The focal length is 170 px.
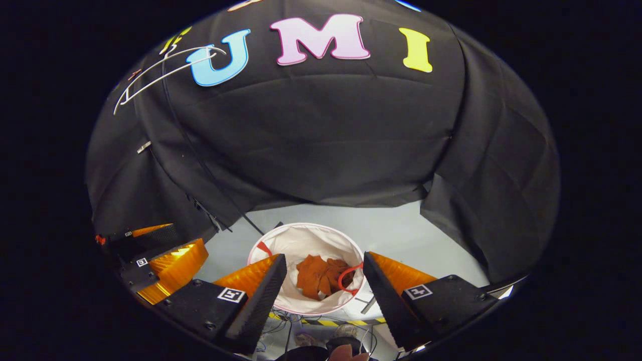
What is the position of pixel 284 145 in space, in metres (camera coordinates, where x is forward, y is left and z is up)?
(0.674, 0.169, 0.194)

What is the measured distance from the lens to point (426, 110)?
552 mm

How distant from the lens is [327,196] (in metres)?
1.012

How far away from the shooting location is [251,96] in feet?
1.567

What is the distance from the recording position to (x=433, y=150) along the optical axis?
29.55 inches

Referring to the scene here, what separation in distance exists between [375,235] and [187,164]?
4.255 feet

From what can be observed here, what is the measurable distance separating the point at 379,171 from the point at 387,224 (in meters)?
0.475

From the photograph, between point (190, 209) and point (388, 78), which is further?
point (190, 209)

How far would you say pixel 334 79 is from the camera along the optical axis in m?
0.462

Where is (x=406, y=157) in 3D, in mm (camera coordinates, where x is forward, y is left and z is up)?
(784, -455, 167)

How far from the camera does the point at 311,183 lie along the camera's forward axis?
2.913 ft

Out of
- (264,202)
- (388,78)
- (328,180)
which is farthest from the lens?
(264,202)

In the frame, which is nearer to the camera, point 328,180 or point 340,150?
point 340,150

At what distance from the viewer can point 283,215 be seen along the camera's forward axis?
1.221 metres

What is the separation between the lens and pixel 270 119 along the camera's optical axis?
566 mm

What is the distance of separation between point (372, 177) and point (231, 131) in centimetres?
78.1

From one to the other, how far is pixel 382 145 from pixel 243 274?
2.513ft

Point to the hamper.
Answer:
(301,235)
